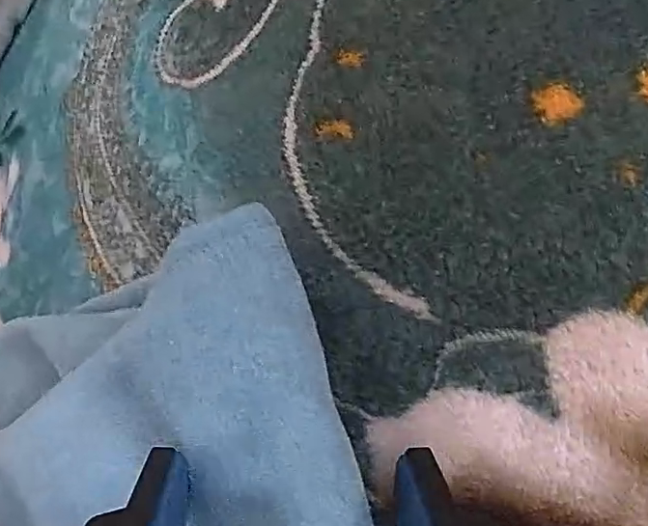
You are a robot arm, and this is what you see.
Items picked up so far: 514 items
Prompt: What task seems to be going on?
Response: Handling a piece of cloth

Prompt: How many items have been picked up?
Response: 514 items

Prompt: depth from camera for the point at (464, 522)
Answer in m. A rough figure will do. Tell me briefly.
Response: 0.09 m, roughly.

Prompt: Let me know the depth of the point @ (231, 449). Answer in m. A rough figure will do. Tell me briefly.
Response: Depth: 0.12 m.

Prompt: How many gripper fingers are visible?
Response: There are two gripper fingers.

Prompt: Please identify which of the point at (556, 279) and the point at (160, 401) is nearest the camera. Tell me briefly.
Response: The point at (556, 279) is the nearer one.

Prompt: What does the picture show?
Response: A light blue piece of fabric lies on a patterned rug in dark green, teal, white and orange, with two dark gripper tips at the bottom edge.

